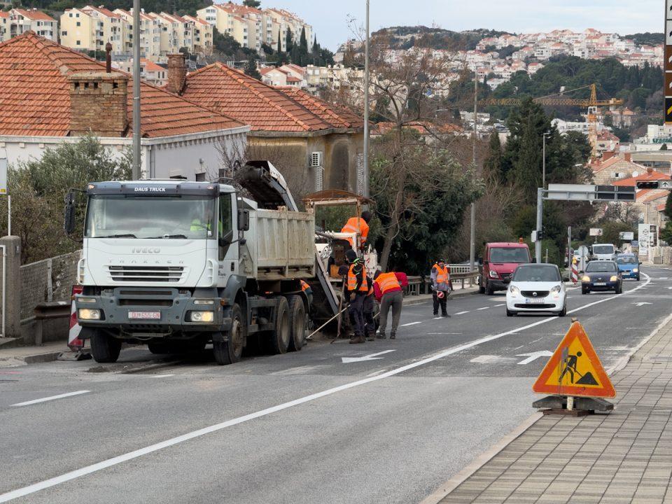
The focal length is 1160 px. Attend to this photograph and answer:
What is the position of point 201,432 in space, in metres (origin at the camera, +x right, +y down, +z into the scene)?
(-1.28, 1.73, 11.02)

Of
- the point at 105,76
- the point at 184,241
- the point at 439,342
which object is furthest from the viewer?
the point at 105,76

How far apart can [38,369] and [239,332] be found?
3254mm

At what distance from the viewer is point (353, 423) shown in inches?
464

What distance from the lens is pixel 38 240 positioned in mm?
22812

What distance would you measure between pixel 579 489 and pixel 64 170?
20646 millimetres

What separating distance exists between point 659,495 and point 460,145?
143 ft

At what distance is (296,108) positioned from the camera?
159ft

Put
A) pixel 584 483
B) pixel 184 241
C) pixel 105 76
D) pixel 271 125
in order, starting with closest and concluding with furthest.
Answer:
pixel 584 483, pixel 184 241, pixel 105 76, pixel 271 125

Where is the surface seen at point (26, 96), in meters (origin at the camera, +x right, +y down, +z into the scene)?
(-9.09, -4.55, 33.91)

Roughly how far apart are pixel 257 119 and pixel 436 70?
26.6 ft

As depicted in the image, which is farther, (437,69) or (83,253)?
(437,69)

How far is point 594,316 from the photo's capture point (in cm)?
3272

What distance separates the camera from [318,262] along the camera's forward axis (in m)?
23.2

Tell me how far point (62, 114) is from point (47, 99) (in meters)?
1.47

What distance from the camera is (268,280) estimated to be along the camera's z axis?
800 inches

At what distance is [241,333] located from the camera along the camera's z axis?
18.9m

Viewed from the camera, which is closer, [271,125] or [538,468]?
[538,468]

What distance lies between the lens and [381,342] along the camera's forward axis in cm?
2338

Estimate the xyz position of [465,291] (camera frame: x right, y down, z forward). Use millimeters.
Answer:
(6056, 1854, 54156)

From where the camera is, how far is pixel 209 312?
1753 centimetres

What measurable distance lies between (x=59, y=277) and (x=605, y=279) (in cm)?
3277

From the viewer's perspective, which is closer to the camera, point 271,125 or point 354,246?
point 354,246
